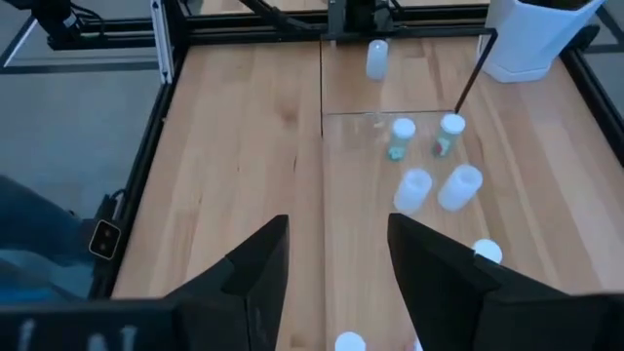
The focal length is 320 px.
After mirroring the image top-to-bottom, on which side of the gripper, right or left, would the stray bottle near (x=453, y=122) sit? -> right
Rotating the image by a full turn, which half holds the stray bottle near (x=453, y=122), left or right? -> right
